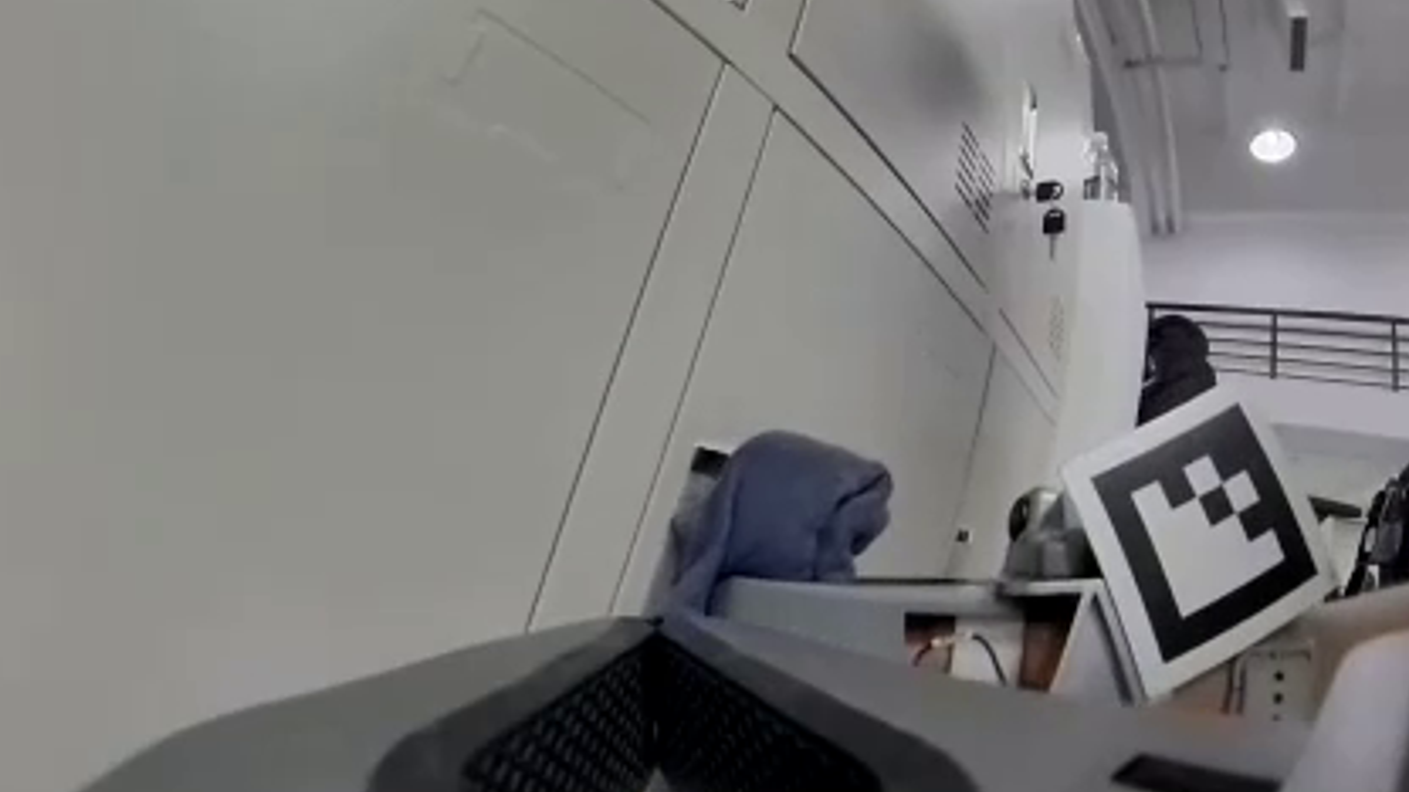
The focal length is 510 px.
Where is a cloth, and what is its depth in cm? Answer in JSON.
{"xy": [790, 509], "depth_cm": 17.7}
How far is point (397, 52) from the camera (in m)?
0.120
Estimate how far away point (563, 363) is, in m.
0.159
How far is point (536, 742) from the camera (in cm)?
6.4
